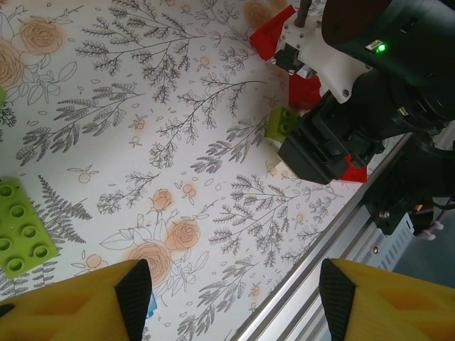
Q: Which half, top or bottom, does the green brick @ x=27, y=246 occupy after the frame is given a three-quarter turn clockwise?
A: Bottom
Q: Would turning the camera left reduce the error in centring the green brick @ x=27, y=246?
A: Yes
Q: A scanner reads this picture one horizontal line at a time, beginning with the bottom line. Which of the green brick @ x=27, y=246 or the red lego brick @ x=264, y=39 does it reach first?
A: The green brick
